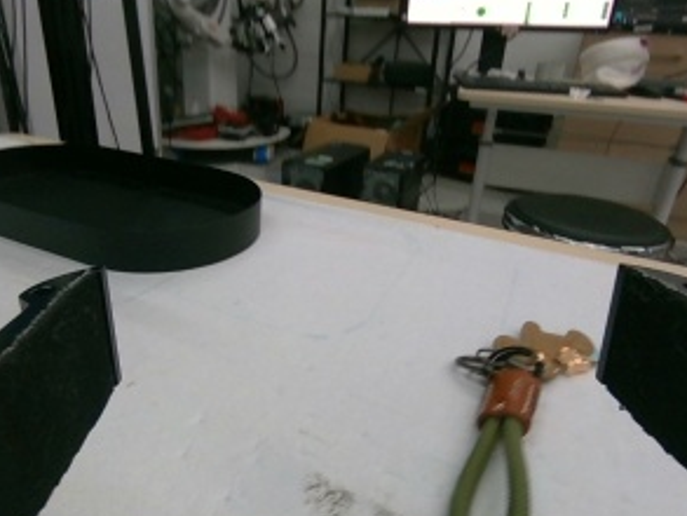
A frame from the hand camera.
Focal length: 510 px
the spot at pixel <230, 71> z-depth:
10.1 feet
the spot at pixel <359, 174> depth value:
6.4 feet
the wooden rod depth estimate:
not in frame
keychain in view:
true
